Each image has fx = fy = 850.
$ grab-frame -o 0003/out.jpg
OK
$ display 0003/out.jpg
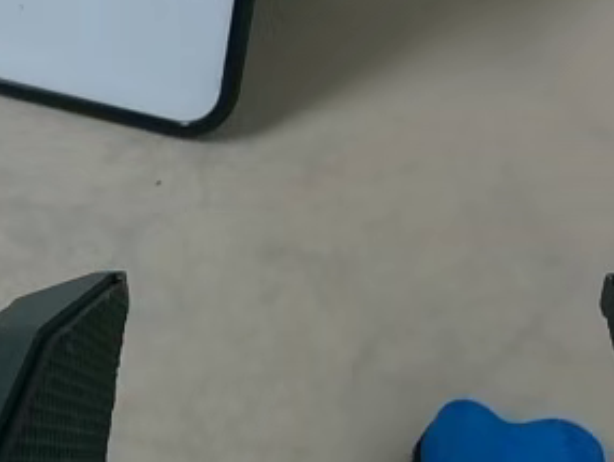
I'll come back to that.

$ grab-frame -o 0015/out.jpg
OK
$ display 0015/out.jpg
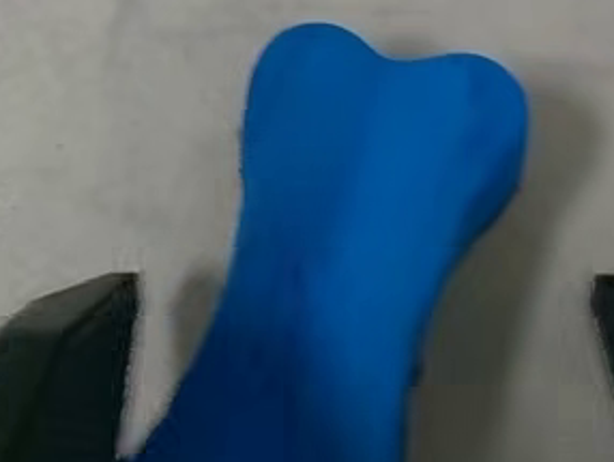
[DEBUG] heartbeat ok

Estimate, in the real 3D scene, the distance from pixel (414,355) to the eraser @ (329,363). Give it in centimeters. 1.0 cm
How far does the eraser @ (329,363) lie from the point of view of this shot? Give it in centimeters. 9.6 cm
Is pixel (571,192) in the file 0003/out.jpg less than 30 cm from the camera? yes
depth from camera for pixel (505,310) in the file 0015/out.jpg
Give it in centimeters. 11.1 cm
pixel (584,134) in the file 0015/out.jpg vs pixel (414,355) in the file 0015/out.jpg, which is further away pixel (584,134) in the file 0015/out.jpg
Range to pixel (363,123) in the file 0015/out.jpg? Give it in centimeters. 10.6 cm
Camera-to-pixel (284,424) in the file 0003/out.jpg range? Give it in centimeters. 17.8 cm
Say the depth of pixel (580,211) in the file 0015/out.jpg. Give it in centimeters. 11.5 cm
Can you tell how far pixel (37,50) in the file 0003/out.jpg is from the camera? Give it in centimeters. 20.5 cm
